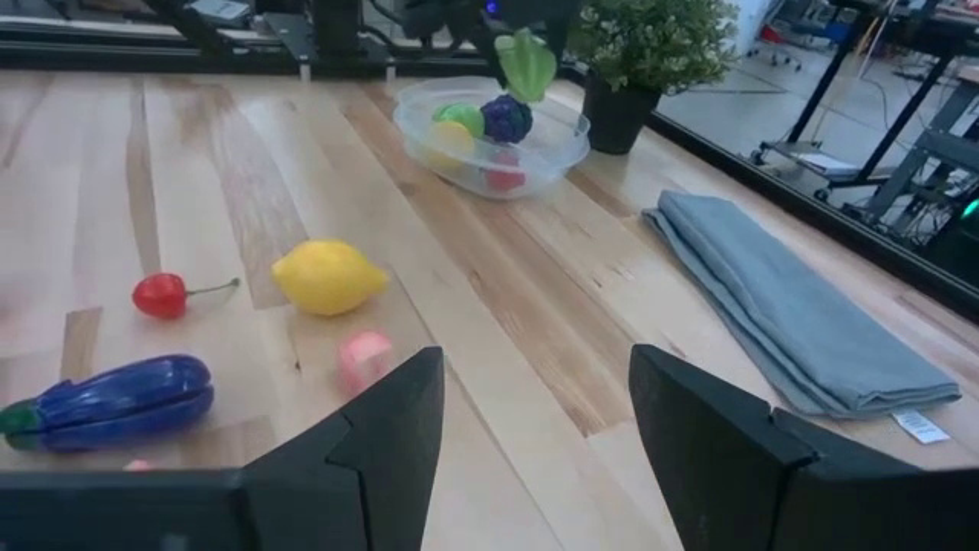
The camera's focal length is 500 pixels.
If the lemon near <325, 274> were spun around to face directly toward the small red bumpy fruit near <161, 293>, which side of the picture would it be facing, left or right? Left.
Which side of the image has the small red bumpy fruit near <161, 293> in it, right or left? Left.
